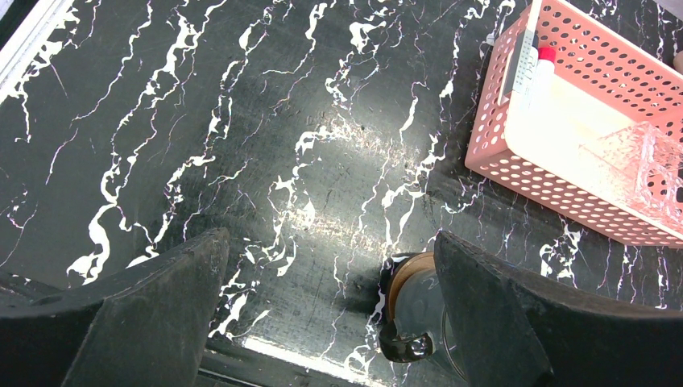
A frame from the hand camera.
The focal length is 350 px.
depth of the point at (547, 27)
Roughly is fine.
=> 419 mm
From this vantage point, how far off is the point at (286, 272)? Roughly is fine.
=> 332 mm
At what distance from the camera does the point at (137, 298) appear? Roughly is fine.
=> 81 mm
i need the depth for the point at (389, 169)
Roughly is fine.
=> 382 mm
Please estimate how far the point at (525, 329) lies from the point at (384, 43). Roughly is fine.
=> 393 mm
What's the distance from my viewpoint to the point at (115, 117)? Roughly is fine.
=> 313 mm
